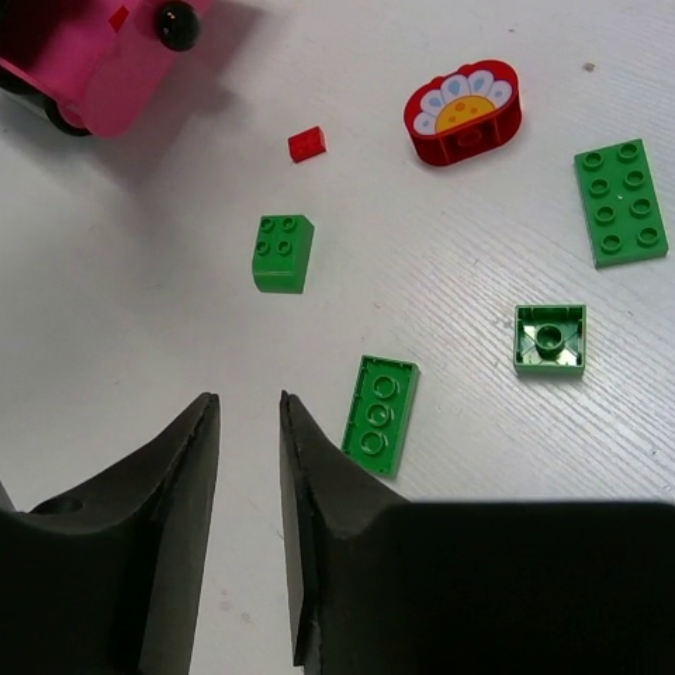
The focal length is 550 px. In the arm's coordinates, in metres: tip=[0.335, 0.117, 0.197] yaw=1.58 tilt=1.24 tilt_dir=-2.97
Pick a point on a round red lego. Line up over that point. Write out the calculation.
Round red lego: at (463, 113)
Spot straight below the gripper: (403, 467)
Gap right in the picture ≈ 0.056 m
Gap up in the picture ≈ 0.188 m
Picture right, in the arm's axes = (cos(yaw), sin(yaw)) = (cos(1.58), sin(1.58)) = (-0.009, 1.000)
Picture up, in the arm's axes = (-sin(yaw), cos(yaw)) = (-1.000, -0.009)
Move = gap right * picture right + gap up * picture up = 0.056 * (-0.009, 1.000) + 0.188 * (-1.000, -0.009) = (-0.189, 0.054) m
Target = tip + move = (0.335, 0.117) + (-0.189, 0.054) = (0.146, 0.171) m
Distance to move = sqrt((-0.189)^2 + 0.054^2) = 0.197 m
Lined up to begin with (within 0.02 m)? 0.197 >= 0.02, so no
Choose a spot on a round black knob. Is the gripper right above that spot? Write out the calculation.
Round black knob: at (184, 35)
Spot straight below the gripper: (403, 467)
Gap right in the picture ≈ -0.106 m
Gap up in the picture ≈ 0.277 m
Picture right, in the arm's axes = (cos(yaw), sin(yaw)) = (cos(1.58), sin(1.58)) = (-0.009, 1.000)
Picture up, in the arm's axes = (-sin(yaw), cos(yaw)) = (-1.000, -0.009)
Move = gap right * picture right + gap up * picture up = -0.106 * (-0.009, 1.000) + 0.277 * (-1.000, -0.009) = (-0.276, -0.108) m
Target = tip + move = (0.335, 0.117) + (-0.276, -0.108) = (0.059, 0.009) m
Distance to move = sqrt((-0.276)^2 + (-0.108)^2) = 0.296 m
Lined up (within 0.02 m)? 0.296 >= 0.02, so no
